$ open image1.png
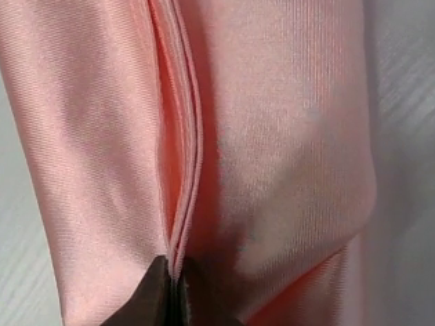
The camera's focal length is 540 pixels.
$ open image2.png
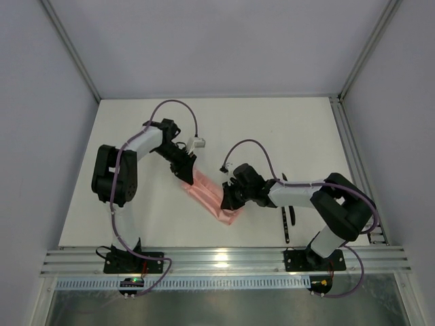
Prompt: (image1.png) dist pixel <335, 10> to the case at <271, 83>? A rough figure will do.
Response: approximately 21 mm

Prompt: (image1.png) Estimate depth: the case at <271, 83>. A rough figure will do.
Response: approximately 126 mm

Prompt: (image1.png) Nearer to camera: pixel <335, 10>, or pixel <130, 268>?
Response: pixel <335, 10>

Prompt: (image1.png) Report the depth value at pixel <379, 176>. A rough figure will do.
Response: approximately 126 mm

